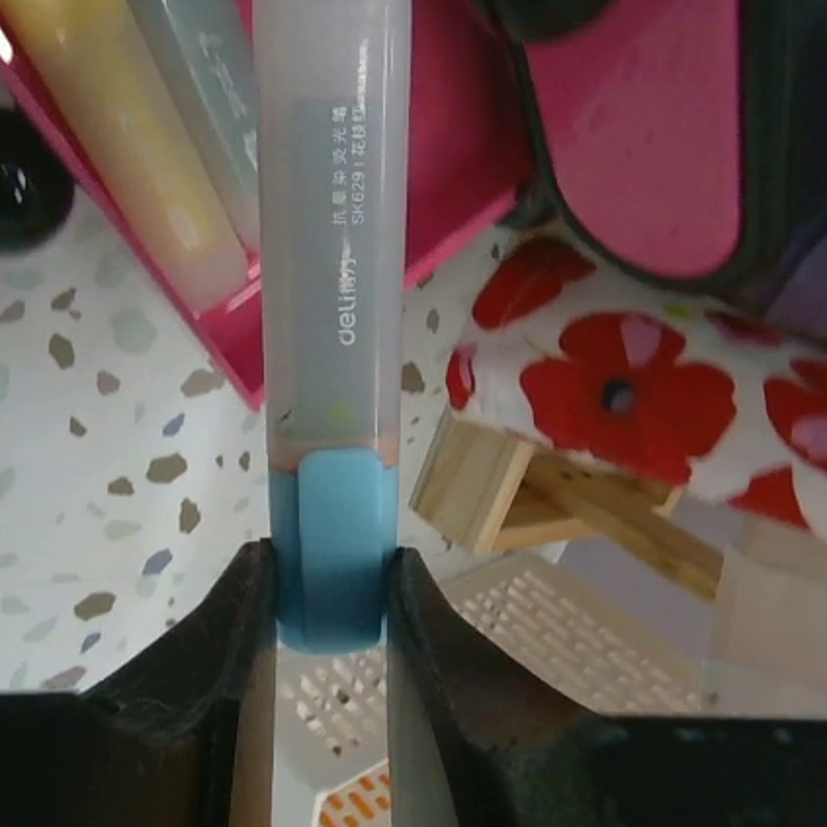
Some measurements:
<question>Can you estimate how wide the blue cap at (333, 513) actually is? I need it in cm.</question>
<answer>About 1.9 cm</answer>
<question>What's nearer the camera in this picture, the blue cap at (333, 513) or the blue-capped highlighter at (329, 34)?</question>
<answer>The blue-capped highlighter</answer>
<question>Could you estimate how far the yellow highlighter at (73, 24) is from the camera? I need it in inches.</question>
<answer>About 6.0 in</answer>
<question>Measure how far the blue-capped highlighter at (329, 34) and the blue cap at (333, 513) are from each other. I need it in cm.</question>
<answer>About 6.6 cm</answer>
